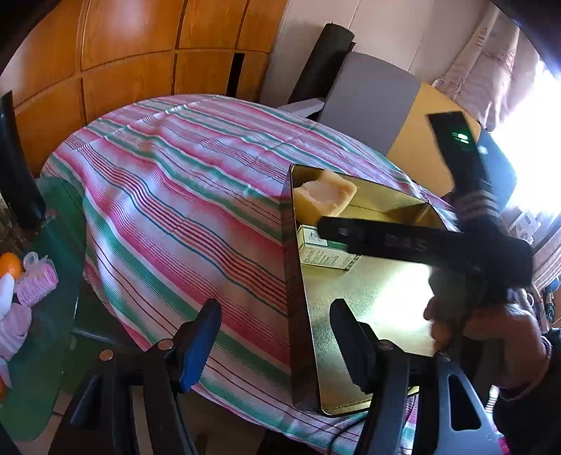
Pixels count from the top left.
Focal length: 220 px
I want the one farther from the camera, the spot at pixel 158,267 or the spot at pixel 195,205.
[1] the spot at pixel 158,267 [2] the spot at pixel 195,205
[2]
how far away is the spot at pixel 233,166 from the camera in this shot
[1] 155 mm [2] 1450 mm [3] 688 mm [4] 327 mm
[4]
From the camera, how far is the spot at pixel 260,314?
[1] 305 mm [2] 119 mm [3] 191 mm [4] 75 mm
[3]
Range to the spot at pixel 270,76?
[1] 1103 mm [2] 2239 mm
[1]
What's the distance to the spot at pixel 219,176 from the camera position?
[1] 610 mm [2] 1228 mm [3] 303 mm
[3]
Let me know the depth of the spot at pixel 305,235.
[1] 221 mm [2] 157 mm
[1]
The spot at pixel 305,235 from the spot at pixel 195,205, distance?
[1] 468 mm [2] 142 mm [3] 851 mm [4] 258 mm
[2]
